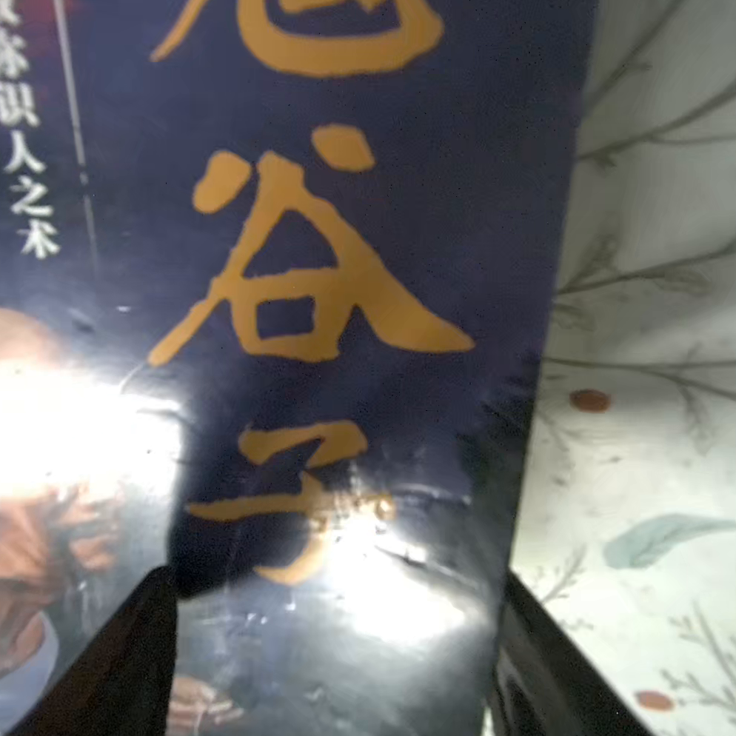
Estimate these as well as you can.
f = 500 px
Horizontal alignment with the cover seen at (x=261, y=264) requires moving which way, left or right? left
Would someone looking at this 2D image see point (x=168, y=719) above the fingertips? no
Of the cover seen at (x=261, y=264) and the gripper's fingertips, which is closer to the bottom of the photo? the gripper's fingertips
